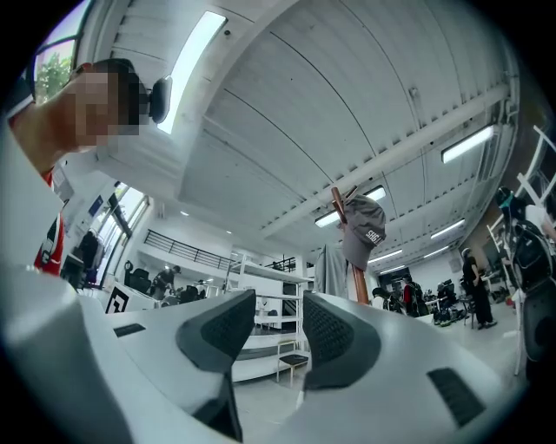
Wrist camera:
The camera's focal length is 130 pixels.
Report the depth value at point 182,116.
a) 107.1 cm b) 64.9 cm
a) 107.1 cm
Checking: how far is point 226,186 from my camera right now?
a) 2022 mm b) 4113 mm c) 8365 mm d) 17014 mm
a) 2022 mm
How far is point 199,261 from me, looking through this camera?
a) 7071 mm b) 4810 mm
b) 4810 mm
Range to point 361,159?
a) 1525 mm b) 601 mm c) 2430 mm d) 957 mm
a) 1525 mm
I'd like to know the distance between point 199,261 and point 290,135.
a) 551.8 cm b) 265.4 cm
a) 551.8 cm
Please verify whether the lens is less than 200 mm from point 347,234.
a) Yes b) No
b) No
